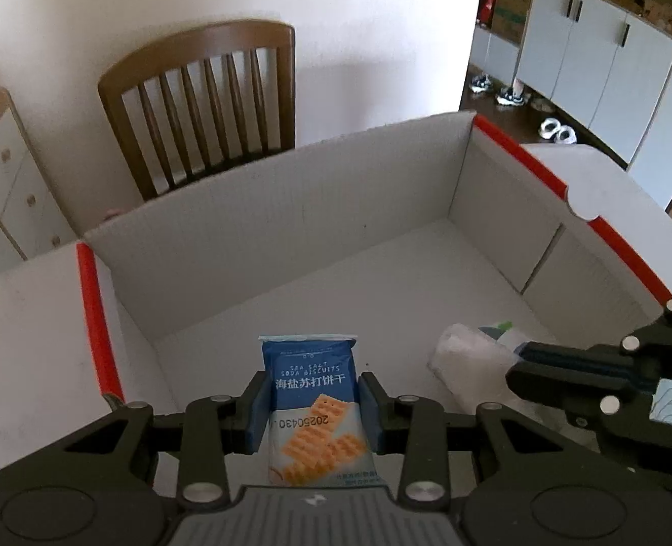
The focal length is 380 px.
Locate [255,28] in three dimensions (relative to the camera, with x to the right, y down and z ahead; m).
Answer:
(-0.171, -0.551, 0.708)

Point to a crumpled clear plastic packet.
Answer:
[464, 357]

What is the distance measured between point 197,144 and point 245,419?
896 mm

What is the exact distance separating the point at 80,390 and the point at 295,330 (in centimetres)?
16.7

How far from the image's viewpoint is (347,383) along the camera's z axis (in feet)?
0.490

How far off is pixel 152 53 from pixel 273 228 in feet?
2.205

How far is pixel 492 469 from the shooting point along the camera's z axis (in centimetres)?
6.8

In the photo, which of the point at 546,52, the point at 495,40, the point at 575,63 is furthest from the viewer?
the point at 495,40

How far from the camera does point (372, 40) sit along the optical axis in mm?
897

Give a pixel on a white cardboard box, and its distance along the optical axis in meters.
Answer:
(318, 196), 0.236 meters

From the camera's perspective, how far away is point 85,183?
841 mm

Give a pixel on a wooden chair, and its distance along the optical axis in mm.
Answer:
(195, 43), 674 mm

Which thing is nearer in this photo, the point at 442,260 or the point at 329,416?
the point at 329,416

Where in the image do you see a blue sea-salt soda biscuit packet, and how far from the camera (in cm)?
(313,438), 12.9 cm

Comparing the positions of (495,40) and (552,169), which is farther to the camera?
(495,40)

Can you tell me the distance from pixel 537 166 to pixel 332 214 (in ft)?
0.479

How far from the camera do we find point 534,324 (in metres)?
0.272

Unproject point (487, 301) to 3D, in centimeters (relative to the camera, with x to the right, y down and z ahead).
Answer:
(12.0, 2.2, 28.3)

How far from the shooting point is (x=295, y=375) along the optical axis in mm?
153

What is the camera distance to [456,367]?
21.1 centimetres

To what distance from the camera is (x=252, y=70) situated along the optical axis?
80.2 centimetres
